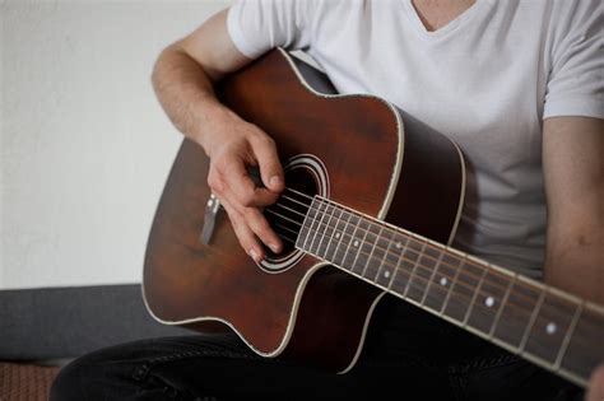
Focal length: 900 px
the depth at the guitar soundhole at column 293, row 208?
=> approx. 101.7 cm
